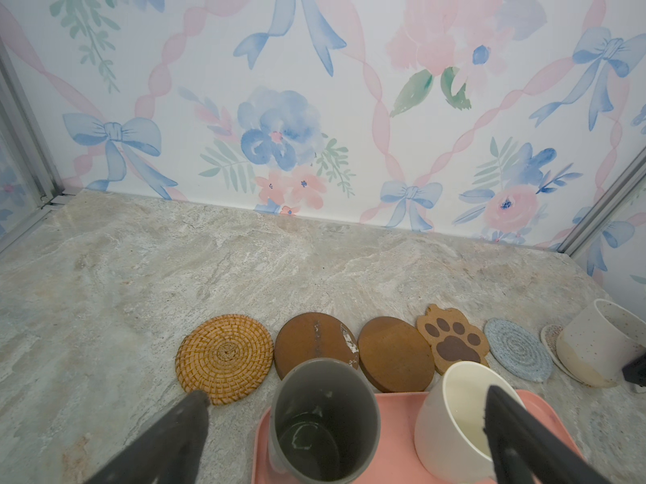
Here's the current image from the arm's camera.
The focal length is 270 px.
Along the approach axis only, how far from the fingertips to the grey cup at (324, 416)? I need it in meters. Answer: 0.115m from the fingertips.
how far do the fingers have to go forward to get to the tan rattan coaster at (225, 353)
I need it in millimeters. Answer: Roughly 179mm ahead of the tips.
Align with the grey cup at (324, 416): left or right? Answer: Left, no doubt.
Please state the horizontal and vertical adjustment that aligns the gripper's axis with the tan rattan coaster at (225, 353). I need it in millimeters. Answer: Move the gripper 136mm to the left and 164mm down.
